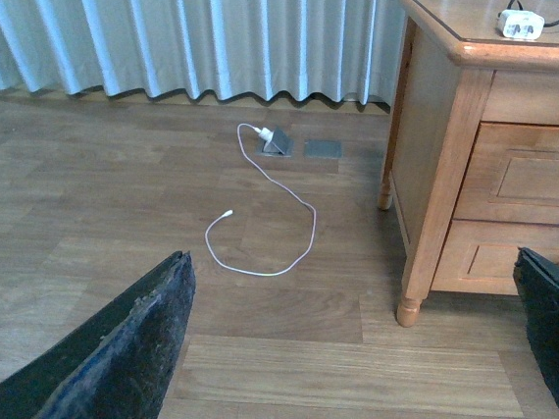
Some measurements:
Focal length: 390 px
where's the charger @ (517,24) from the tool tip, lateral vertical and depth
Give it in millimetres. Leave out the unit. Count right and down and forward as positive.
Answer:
213, -15, 368
